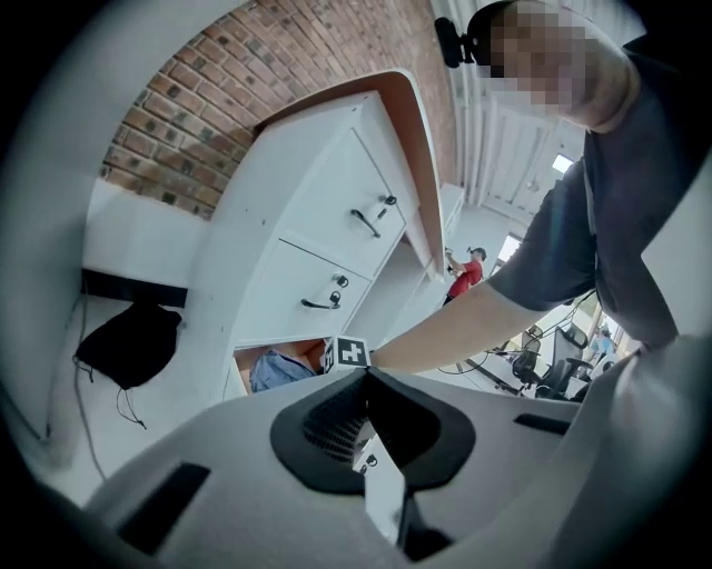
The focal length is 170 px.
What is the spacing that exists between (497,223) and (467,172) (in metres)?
1.260

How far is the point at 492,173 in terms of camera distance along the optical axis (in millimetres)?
2087

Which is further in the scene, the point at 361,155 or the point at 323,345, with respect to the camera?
the point at 323,345

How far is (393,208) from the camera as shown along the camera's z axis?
366 millimetres

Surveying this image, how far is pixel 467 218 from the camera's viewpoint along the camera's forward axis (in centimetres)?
284.1

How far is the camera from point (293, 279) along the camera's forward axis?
0.264 m

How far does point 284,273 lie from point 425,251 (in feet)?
2.287

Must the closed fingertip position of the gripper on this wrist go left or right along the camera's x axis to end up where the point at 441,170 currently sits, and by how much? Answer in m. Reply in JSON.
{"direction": "right", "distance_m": 0.949}

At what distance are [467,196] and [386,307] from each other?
2908mm

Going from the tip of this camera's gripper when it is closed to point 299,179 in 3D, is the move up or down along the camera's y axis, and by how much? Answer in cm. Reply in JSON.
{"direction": "up", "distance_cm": 19.4}

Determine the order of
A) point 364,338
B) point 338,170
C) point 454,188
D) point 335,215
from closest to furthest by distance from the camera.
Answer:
point 338,170, point 335,215, point 364,338, point 454,188

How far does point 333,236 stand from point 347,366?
214 millimetres

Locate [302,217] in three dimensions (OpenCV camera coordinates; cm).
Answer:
(-8.3, -9.7, 21.7)

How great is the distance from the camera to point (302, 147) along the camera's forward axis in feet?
0.692

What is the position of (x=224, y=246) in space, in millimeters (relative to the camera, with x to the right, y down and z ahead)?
(-287, -86, 290)

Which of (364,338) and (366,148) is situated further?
(364,338)

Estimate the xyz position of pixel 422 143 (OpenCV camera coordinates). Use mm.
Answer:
(108, -258, 240)

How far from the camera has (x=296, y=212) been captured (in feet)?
0.680

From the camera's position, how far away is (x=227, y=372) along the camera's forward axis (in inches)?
9.06

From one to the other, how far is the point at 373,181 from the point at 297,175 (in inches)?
5.51

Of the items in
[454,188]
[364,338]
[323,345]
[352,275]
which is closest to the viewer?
[352,275]

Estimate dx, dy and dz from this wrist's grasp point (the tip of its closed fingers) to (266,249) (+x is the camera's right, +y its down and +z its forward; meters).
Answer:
(-0.134, -0.103, 0.093)

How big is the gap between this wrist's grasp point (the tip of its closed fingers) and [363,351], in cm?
17.0

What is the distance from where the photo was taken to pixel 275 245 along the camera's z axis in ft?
0.686

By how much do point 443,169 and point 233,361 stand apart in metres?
2.512

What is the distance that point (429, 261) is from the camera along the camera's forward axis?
91.5 cm

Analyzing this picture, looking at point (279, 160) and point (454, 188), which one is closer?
point (279, 160)
